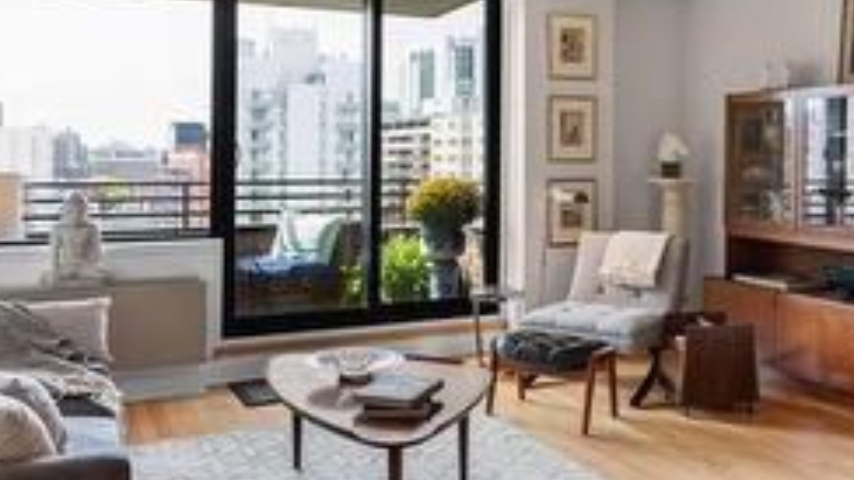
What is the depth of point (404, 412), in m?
2.824
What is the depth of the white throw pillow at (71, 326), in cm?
340.1
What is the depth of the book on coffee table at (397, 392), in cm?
294.9
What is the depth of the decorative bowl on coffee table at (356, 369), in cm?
336.3
